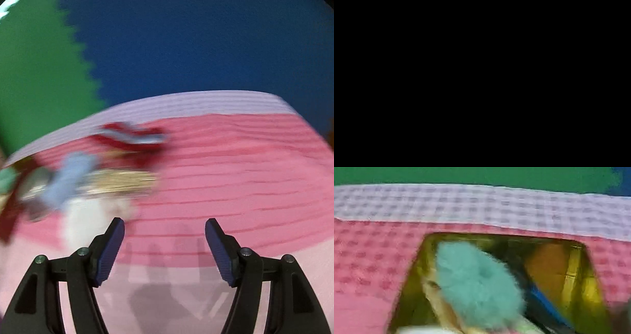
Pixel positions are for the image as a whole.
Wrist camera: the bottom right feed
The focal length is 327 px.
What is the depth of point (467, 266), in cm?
26.1
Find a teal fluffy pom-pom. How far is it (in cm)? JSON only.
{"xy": [478, 289], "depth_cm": 25.0}
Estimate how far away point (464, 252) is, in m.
0.270
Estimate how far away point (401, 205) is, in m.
0.482
